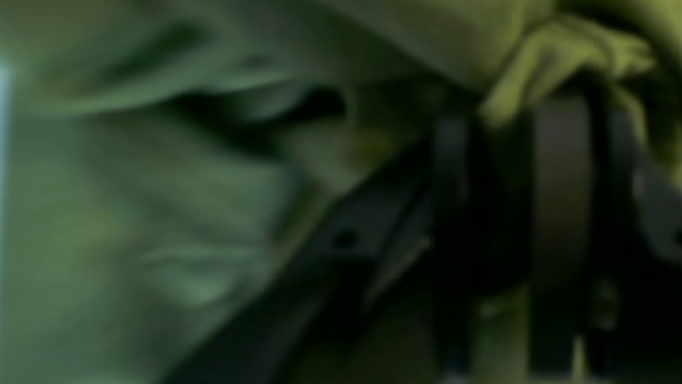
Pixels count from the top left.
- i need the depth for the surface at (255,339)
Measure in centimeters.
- 7.4 cm
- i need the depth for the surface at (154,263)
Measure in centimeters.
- 15.0 cm
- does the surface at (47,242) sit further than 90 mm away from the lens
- yep
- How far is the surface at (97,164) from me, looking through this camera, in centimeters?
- 15.2 cm
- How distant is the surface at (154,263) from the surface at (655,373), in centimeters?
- 10.1 cm
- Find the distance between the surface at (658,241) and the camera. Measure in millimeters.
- 79 mm
